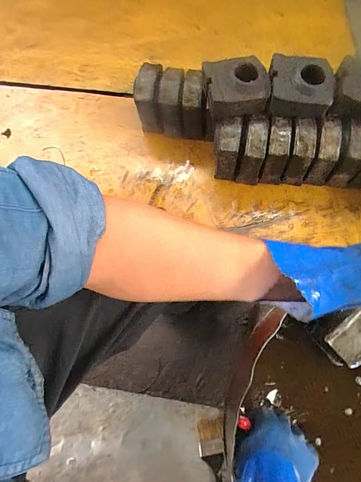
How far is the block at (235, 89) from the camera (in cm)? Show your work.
Edges: (207, 92), (270, 82)
Physical size ≈ 18.9 cm
Size in pixels = sqrt((270 - 207)^2 + (92 - 82)^2) = 64 px
Focal length ≈ 290 px
Depth = focal length * physical size / size in pixels = 290 * 18.9 / 64 = 85.6 cm
